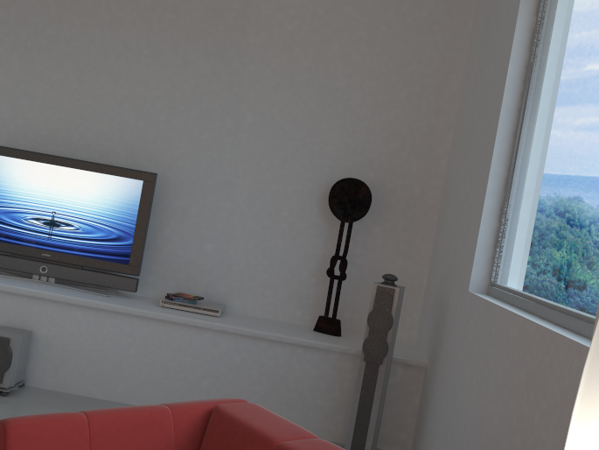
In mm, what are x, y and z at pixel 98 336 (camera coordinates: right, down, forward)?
(-1353, 750, 5209)

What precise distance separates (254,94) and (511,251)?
2.52 m

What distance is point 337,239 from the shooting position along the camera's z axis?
5574 mm

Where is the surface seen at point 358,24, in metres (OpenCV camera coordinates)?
(0.43, -1.48, 5.76)

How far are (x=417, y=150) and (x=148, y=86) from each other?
6.77 ft

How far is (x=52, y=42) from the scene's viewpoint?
5.80 m

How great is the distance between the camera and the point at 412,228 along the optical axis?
5.77m

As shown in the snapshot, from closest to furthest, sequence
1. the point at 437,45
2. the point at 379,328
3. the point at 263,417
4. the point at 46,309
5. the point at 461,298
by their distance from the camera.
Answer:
1. the point at 263,417
2. the point at 461,298
3. the point at 379,328
4. the point at 46,309
5. the point at 437,45

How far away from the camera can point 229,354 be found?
5197 millimetres

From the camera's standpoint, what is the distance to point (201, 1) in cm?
578

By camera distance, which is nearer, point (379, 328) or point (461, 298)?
point (461, 298)

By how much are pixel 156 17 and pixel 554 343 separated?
4.14m

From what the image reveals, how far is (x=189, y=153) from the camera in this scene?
19.0 feet

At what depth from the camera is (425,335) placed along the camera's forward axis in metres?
5.40

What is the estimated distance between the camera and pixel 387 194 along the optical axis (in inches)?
227

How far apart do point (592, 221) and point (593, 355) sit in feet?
6.38

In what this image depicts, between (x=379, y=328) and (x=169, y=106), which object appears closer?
(x=379, y=328)

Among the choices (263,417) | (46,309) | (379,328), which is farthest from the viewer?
(46,309)

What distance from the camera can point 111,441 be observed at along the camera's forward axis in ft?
8.20

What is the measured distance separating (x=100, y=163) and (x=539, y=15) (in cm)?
329

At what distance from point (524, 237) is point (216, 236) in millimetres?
2618

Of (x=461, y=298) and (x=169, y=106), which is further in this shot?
(x=169, y=106)

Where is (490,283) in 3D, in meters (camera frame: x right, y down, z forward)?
(1.04, 0.32, 4.23)
